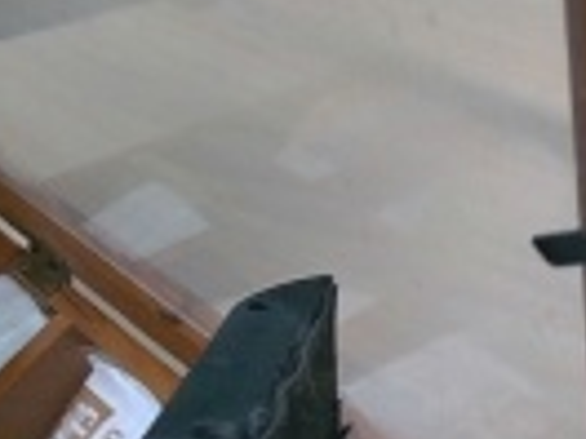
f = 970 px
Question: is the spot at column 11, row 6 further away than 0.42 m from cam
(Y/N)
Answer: N

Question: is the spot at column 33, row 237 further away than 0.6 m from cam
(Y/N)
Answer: N

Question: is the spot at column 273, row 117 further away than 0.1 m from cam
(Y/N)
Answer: Y

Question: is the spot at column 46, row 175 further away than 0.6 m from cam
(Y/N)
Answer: N

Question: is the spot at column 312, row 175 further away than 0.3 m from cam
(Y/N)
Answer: N

